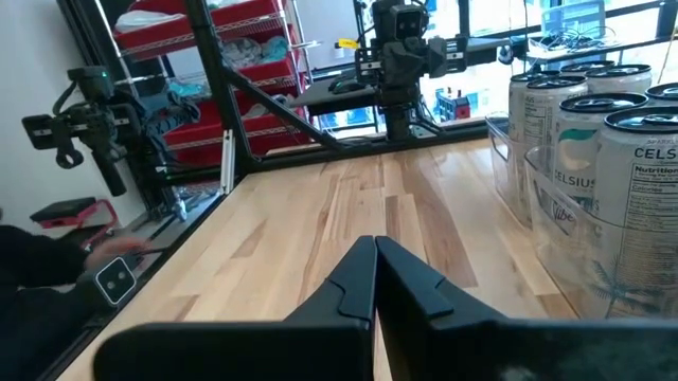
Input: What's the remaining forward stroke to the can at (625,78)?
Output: 25.0 cm
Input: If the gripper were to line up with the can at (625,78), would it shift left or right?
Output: right
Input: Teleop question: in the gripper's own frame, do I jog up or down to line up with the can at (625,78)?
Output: up
